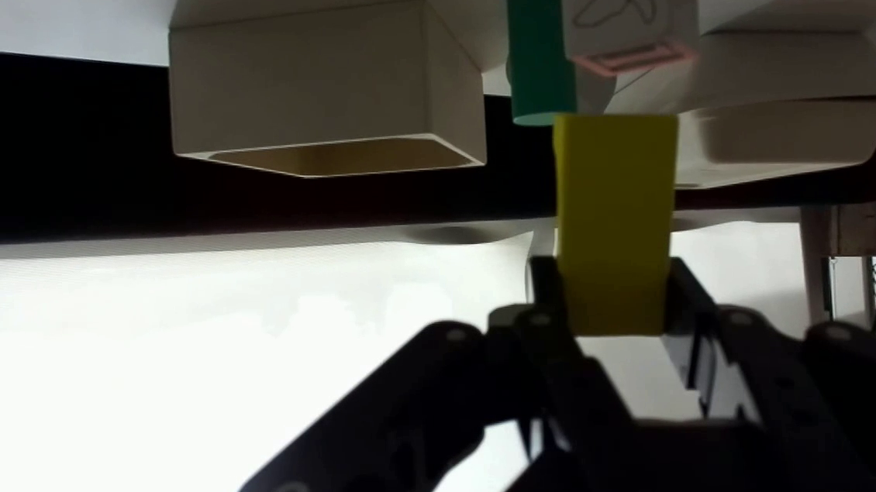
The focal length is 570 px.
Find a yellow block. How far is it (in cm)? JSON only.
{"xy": [615, 150], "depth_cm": 14.3}
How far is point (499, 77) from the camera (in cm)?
40.3
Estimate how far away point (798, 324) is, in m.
1.897
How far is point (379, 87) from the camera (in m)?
0.262
